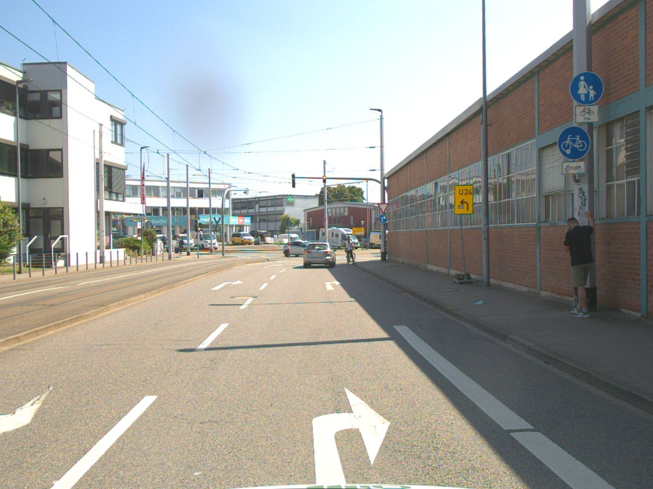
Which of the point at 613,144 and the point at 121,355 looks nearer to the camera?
the point at 121,355

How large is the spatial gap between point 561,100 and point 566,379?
8682 millimetres

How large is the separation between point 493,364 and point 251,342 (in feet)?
12.0

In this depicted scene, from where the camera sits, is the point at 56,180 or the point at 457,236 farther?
the point at 56,180

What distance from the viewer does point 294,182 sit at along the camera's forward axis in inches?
2200

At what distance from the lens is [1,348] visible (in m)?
9.55

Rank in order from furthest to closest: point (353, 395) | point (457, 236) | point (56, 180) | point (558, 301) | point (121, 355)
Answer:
point (56, 180) → point (457, 236) → point (558, 301) → point (121, 355) → point (353, 395)

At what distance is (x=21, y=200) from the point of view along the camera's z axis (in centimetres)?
3976

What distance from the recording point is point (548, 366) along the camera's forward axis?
8.14m

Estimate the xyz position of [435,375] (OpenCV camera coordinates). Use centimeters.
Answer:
(128, 145, 772)

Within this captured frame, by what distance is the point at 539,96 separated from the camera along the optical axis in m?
15.7

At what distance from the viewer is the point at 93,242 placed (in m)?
44.8

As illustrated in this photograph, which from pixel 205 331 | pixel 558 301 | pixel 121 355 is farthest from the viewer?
pixel 558 301

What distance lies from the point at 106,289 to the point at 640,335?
51.7 ft

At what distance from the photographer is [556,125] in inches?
579

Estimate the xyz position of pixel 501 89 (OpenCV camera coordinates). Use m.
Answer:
(4.84, -4.10, 18.21)

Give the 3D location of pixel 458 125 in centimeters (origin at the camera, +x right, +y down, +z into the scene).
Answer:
(478, -411, 2388)

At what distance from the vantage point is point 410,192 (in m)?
35.5

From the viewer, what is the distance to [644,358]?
7762mm

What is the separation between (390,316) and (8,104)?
32753 millimetres

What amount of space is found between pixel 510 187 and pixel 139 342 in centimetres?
1136

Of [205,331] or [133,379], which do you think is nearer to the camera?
[133,379]

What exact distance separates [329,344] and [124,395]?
13.1ft
